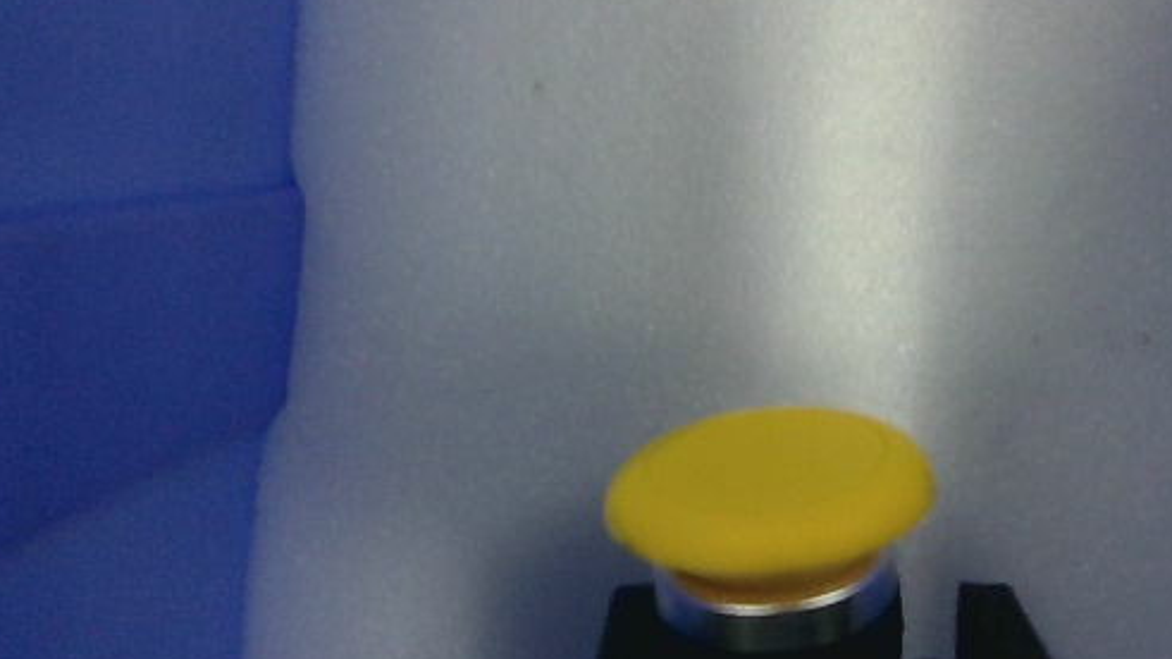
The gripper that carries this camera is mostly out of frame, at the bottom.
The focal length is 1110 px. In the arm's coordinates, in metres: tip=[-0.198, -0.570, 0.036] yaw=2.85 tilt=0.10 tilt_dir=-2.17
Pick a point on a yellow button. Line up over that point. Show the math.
Yellow button: at (765, 497)
Where the gripper would land: (812, 652)
Gap right in the picture: about -0.007 m
Gap up in the picture: about 0.028 m
Picture right, in the arm's axes = (cos(yaw), sin(yaw)) = (cos(2.85), sin(2.85)) = (-0.958, 0.287)
Picture up, in the arm's axes = (-sin(yaw), cos(yaw)) = (-0.287, -0.958)
Move = gap right * picture right + gap up * picture up = -0.007 * (-0.958, 0.287) + 0.028 * (-0.287, -0.958) = (-0.001, -0.029) m
New position = tip + move = (-0.198, -0.570) + (-0.001, -0.029) = (-0.199, -0.599) m
Distance to move = sqrt((-0.001)^2 + (-0.029)^2) = 0.029 m
Lined up before the move (within 0.02 m)? 0.029 >= 0.02, so no
